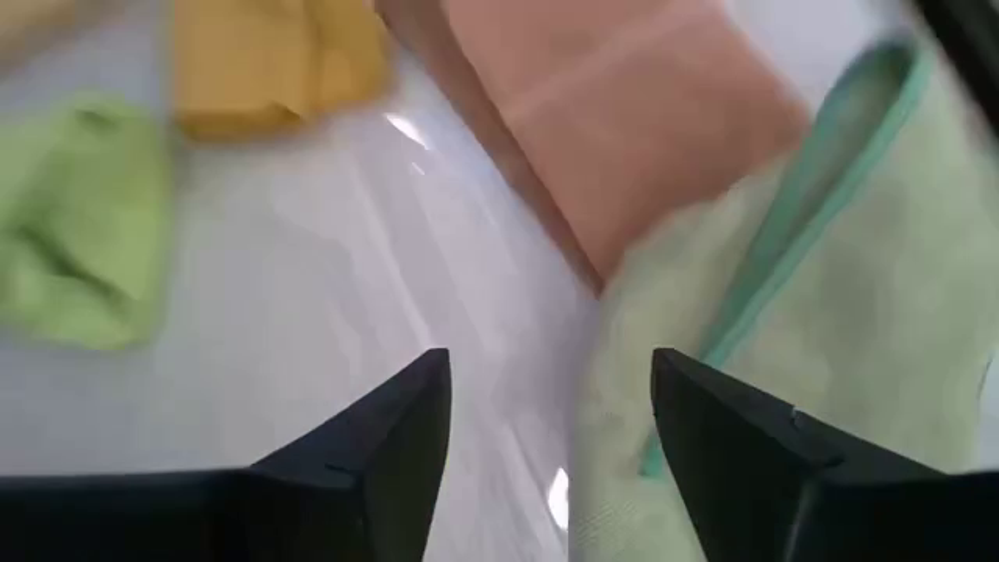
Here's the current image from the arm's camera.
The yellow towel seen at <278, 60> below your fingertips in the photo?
No
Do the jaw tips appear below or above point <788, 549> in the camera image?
Above
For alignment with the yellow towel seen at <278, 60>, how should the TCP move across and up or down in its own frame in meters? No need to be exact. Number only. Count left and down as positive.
[0.14, -0.07]
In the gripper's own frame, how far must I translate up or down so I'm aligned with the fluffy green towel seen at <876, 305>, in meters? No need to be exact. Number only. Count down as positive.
0.04
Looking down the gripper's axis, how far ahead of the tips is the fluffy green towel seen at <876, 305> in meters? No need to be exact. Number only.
0.14
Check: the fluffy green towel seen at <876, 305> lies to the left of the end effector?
No
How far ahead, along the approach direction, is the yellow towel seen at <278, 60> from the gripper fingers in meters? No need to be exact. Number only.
0.21
